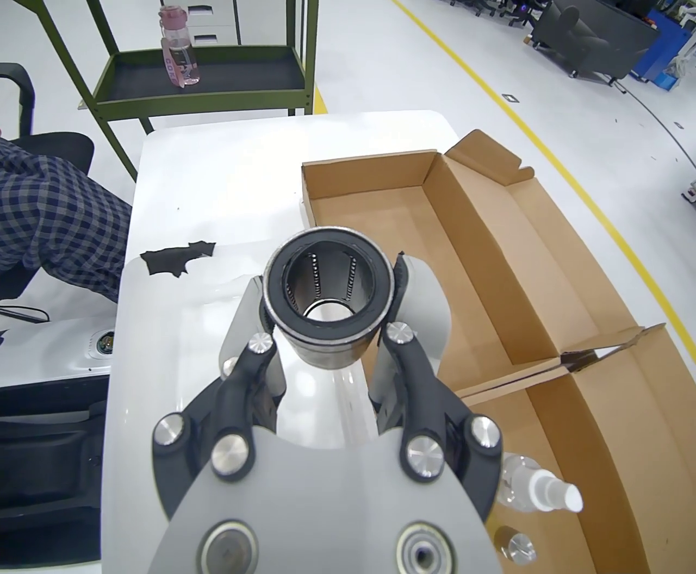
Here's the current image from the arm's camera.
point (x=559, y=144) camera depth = 1.594 m.
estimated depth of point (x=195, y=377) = 0.283 m.
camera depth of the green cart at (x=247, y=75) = 0.895 m.
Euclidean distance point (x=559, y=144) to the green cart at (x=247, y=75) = 1.923 m.
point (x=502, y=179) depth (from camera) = 0.462 m.
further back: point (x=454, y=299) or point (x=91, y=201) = Point (x=91, y=201).
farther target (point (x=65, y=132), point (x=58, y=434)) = Point (x=65, y=132).
